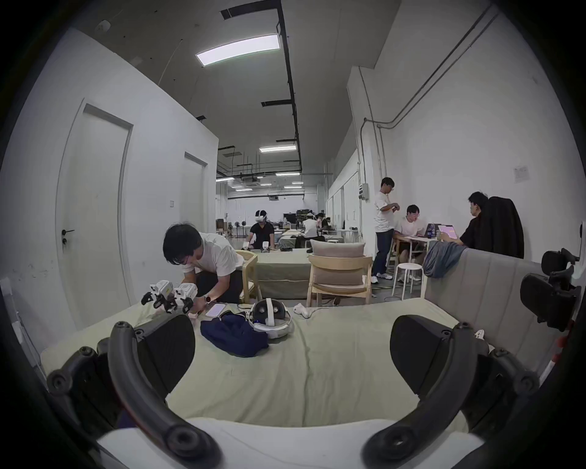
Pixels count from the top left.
Input: Find the depth of the spot at pixel column 398, row 281. Use m.
Output: 2.44 m.
Input: how far away is the spot at pixel column 213, row 149 from the camera in this shot
Use m.
Output: 3.37 m.
Input: How far does the spot at pixel column 359, row 217 lie from the point of view of this shot in m?
Output: 4.51 m.
Input: What's the camera depth reading for the spot at pixel column 384, row 158 in m?
Output: 3.27 m.
Input: Give me the range from the camera to the spot at pixel column 177, row 158. Use m.
Output: 2.24 m.
